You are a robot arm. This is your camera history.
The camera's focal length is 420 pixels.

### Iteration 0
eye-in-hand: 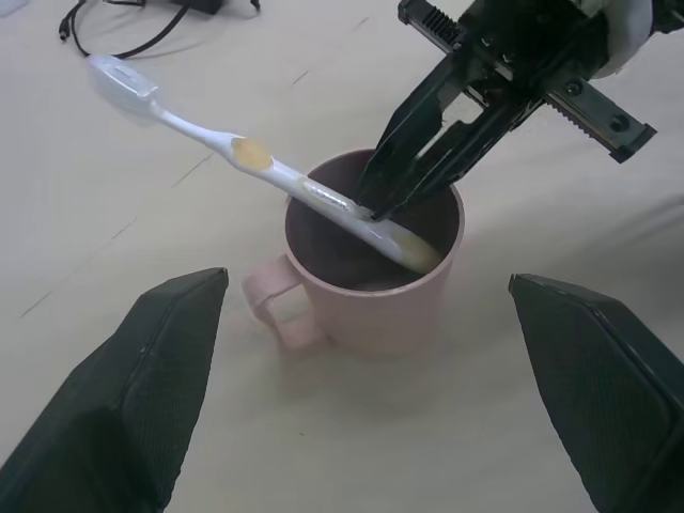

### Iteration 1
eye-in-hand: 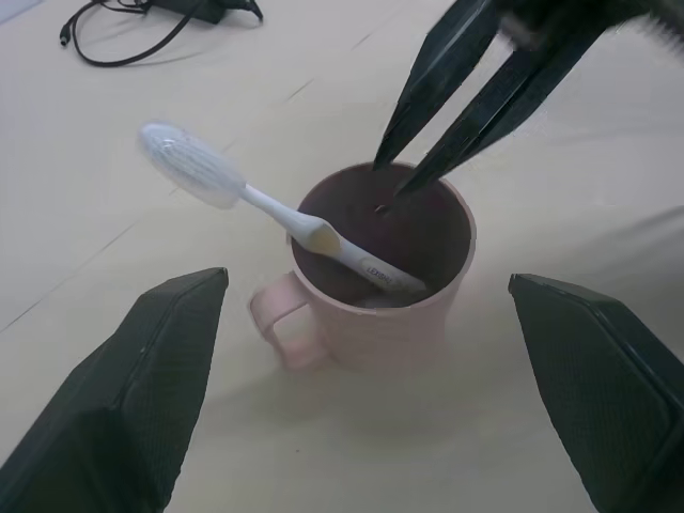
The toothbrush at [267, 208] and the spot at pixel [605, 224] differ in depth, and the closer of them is the toothbrush at [267, 208].
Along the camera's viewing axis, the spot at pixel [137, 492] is 6 cm out.
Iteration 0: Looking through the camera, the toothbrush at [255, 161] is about 20 cm away.
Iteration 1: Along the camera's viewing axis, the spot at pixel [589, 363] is 7 cm out.
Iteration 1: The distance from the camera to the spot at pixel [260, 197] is 18 cm.
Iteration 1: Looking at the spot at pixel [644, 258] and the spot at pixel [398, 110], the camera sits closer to the spot at pixel [398, 110].
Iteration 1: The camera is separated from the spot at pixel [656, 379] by 6 cm.
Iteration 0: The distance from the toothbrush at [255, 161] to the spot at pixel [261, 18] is 34 cm.
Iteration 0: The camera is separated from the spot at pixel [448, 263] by 18 cm.
